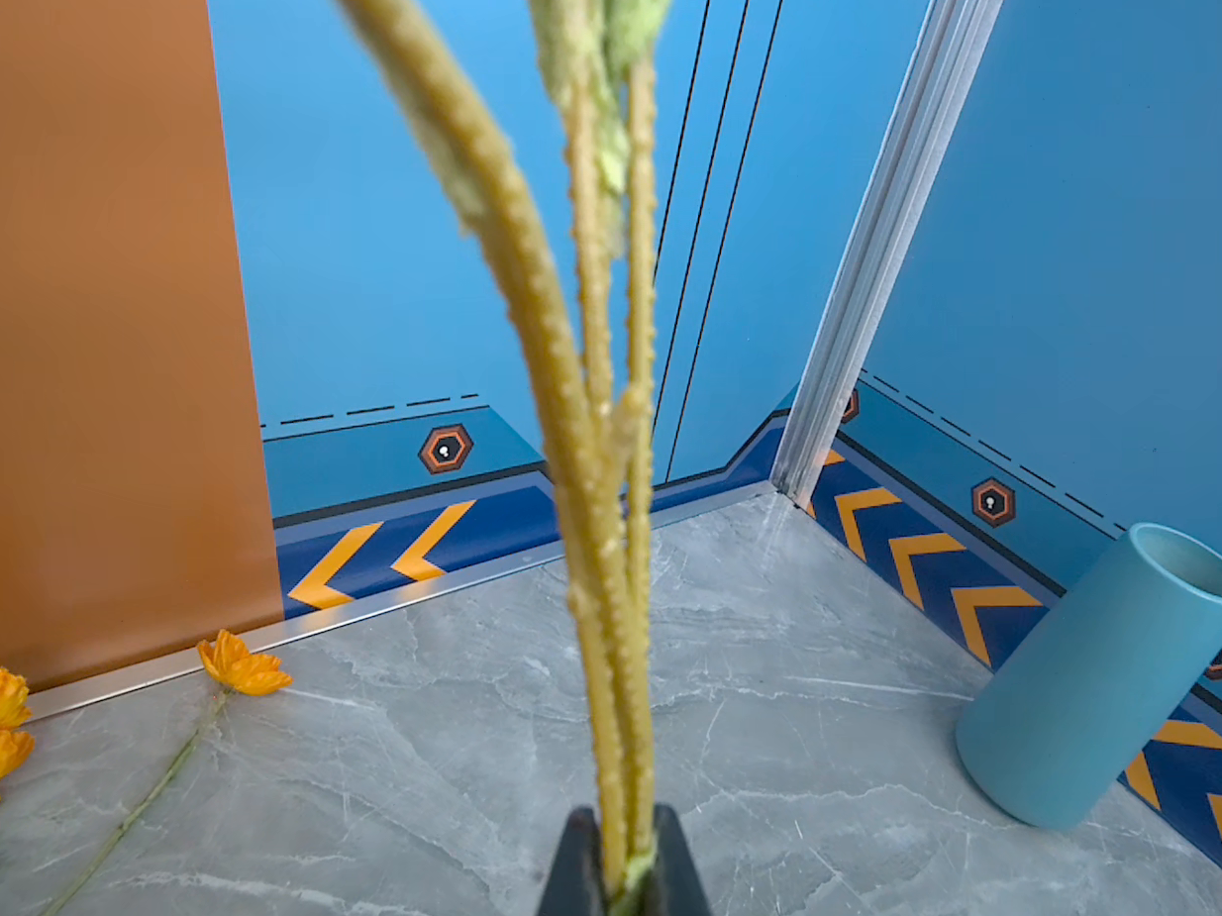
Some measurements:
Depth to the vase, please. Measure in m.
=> 0.449 m
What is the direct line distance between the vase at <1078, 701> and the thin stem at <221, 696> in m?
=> 0.588 m
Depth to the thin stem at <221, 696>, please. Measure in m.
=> 0.463 m
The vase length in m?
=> 0.223 m
